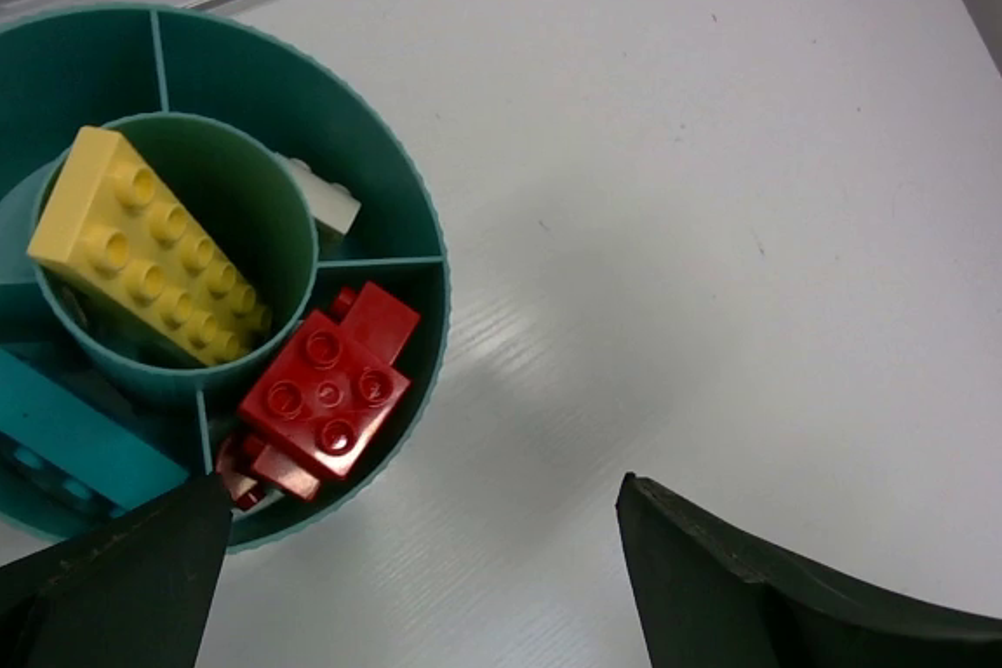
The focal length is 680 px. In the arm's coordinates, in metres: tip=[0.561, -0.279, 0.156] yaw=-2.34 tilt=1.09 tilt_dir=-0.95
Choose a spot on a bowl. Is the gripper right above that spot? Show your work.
Bowl: at (254, 84)
Going straight down, the gripper lands at: (325, 512)
Gap right in the image ≈ -0.038 m
Gap up in the image ≈ 0.129 m
Image right, in the arm's axes = (cos(yaw), sin(yaw)) = (cos(-2.34), sin(-2.34)) = (-0.696, -0.718)
Image up, in the arm's axes = (-sin(yaw), cos(yaw)) = (0.718, -0.696)
Move = gap right · image right + gap up · image up = -0.038 · (-0.696, -0.718) + 0.129 · (0.718, -0.696) = (0.119, -0.062) m
Target = tip + move = (0.561, -0.279) + (0.119, -0.062) = (0.680, -0.341) m
Length of the move = √(0.119² + (-0.062)²) = 0.134 m
Lined up (within 0.02 m)? 0.134 ≥ 0.02, so no
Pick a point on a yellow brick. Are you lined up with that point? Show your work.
Yellow brick: at (152, 246)
Going straight down, the gripper lands at: (325, 512)
Gap right in the image ≈ -0.061 m
Gap up in the image ≈ 0.060 m
Image right, in the arm's axes = (cos(yaw), sin(yaw)) = (cos(-2.34), sin(-2.34)) = (-0.696, -0.718)
Image up, in the arm's axes = (-sin(yaw), cos(yaw)) = (0.718, -0.696)
Move = gap right · image right + gap up · image up = -0.061 · (-0.696, -0.718) + 0.060 · (0.718, -0.696) = (0.086, 0.002) m
Target = tip + move = (0.561, -0.279) + (0.086, 0.002) = (0.647, -0.277) m
Length of the move = √(0.086² + 0.002²) = 0.086 m
Lined up (within 0.02 m)? 0.086 ≥ 0.02, so no
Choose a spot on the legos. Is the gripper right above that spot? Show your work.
Legos: at (324, 390)
Going straight down, the gripper lands at: (325, 512)
Gap right in the image ≈ -0.018 m
Gap up in the image ≈ 0.027 m
Image right, in the arm's axes = (cos(yaw), sin(yaw)) = (cos(-2.34), sin(-2.34)) = (-0.696, -0.718)
Image up, in the arm's axes = (-sin(yaw), cos(yaw)) = (0.718, -0.696)
Move = gap right · image right + gap up · image up = -0.018 · (-0.696, -0.718) + 0.027 · (0.718, -0.696) = (0.032, -0.006) m
Target = tip + move = (0.561, -0.279) + (0.032, -0.006) = (0.593, -0.285) m
Length of the move = √(0.032² + (-0.006)²) = 0.033 m
Lined up (within 0.02 m)? 0.033 ≥ 0.02, so no
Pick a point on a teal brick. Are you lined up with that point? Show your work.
Teal brick: at (54, 437)
Going straight down, the gripper lands at: (325, 512)
Gap right in the image ≈ -0.088 m
Gap up in the image ≈ 0.019 m
Image right, in the arm's axes = (cos(yaw), sin(yaw)) = (cos(-2.34), sin(-2.34)) = (-0.696, -0.718)
Image up, in the arm's axes = (-sin(yaw), cos(yaw)) = (0.718, -0.696)
Move = gap right · image right + gap up · image up = -0.088 · (-0.696, -0.718) + 0.019 · (0.718, -0.696) = (0.075, 0.050) m
Target = tip + move = (0.561, -0.279) + (0.075, 0.050) = (0.636, -0.229) m
Length of the move = √(0.075² + 0.050²) = 0.090 m
Lined up (within 0.02 m)? 0.090 ≥ 0.02, so no
